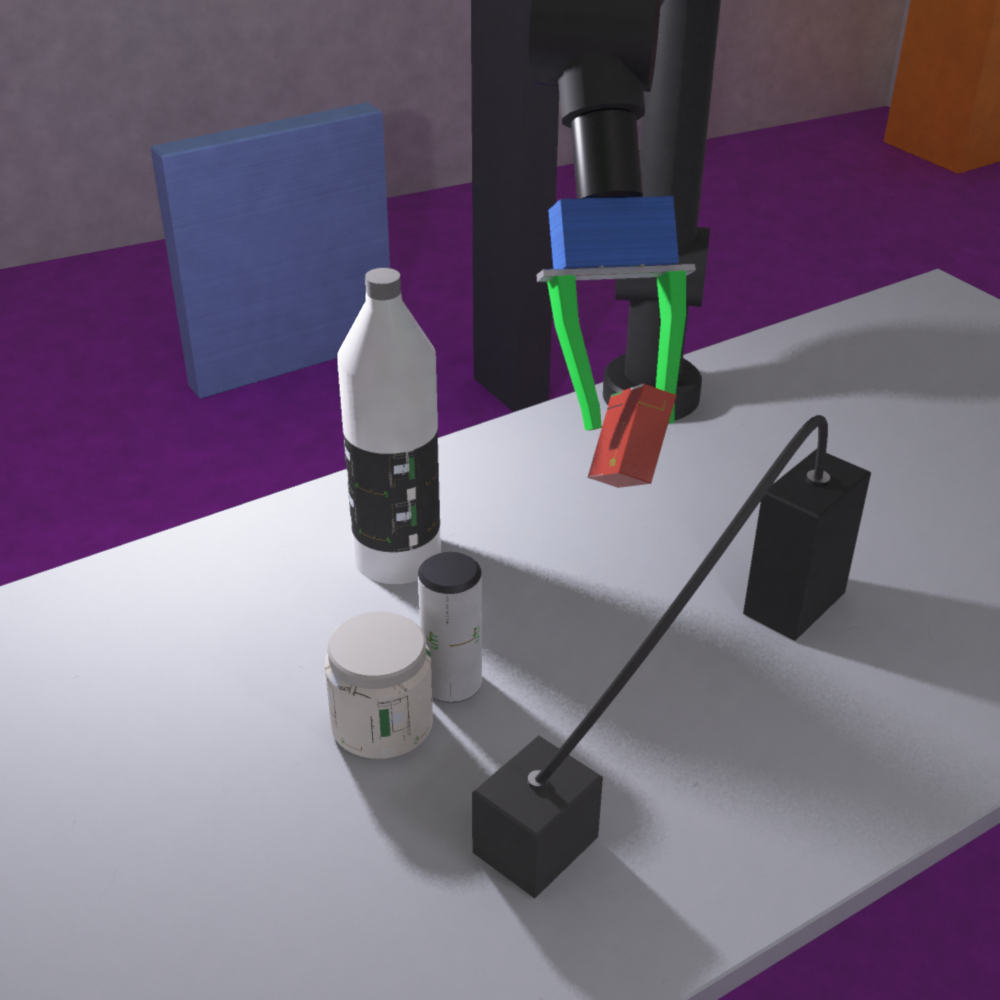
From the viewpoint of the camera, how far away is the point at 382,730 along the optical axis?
105.1 centimetres

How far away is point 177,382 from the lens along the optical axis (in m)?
2.866

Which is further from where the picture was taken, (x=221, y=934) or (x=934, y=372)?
(x=934, y=372)

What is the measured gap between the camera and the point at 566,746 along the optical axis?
3.008ft

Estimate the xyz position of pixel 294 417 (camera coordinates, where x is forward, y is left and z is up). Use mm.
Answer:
(2754, 440, 177)

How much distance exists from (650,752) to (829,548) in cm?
25.2

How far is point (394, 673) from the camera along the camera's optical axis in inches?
40.30

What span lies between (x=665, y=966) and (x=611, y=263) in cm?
52.9

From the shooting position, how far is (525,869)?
95.4 cm

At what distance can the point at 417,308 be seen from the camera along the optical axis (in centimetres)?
315.2

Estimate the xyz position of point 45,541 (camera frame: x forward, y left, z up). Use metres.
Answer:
(2.406, 0.851, -0.078)

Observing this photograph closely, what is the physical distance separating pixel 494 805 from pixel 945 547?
61.3cm

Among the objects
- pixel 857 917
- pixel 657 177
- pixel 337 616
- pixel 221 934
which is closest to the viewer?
pixel 221 934

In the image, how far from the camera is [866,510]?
1361 mm

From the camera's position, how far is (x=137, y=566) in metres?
1.279

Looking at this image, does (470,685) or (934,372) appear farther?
(934,372)

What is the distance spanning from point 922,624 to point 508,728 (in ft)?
1.363
